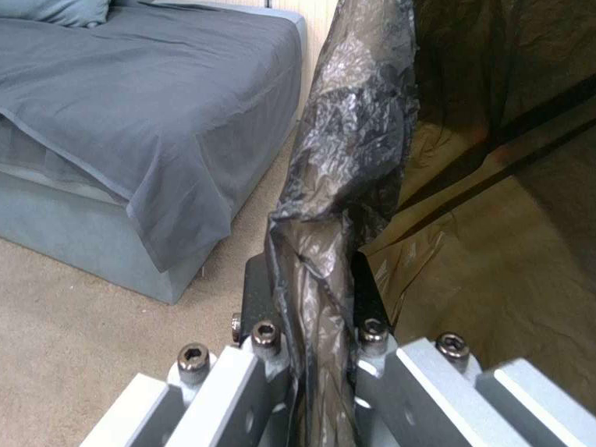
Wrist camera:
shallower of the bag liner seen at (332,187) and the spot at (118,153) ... the bag liner seen at (332,187)
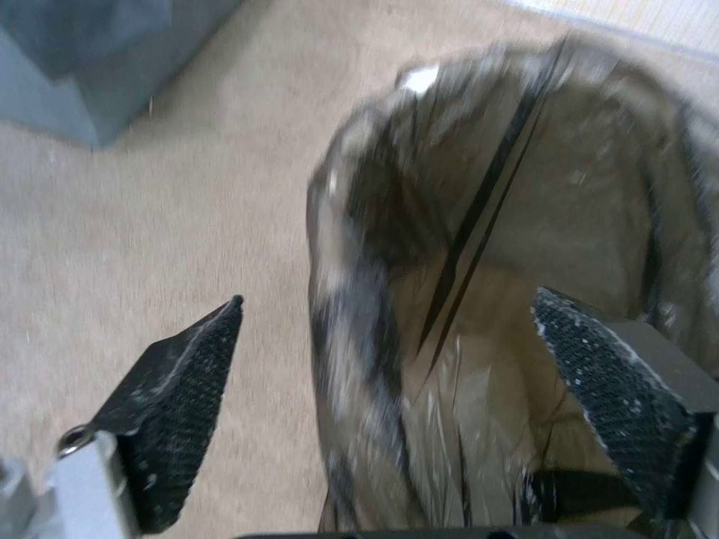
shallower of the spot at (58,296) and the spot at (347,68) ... the spot at (58,296)
